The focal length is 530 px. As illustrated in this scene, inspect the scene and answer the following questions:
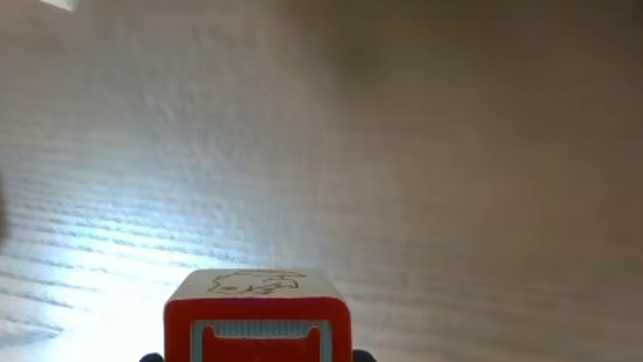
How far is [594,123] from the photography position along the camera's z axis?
222 mm

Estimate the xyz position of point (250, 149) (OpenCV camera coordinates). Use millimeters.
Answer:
(-29, -12, 211)

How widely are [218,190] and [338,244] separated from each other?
0.177 ft

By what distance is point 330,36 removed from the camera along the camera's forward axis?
206 mm

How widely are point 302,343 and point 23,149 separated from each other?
0.171 m

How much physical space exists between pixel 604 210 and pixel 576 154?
26 millimetres

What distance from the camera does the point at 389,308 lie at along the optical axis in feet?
0.752

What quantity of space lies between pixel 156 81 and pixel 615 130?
0.179m

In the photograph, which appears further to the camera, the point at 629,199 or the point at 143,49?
the point at 629,199

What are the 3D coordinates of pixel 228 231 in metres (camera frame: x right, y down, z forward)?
(-0.039, 0.021, 0.216)

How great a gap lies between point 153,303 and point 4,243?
68 millimetres

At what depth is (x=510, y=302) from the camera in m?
0.233

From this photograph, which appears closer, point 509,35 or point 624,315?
point 509,35

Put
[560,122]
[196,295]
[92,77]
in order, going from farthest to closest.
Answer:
[560,122]
[92,77]
[196,295]

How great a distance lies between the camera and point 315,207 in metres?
0.218

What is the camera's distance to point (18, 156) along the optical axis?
0.663 feet

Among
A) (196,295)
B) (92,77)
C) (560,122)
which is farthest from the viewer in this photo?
(560,122)

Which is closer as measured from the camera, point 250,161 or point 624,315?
point 250,161

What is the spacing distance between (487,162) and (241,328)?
16.2 cm

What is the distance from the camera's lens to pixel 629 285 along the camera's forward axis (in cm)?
23.7

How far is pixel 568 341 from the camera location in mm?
239

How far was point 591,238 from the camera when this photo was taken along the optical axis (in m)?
0.231

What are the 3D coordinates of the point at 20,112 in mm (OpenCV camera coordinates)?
(-120, -28, 199)
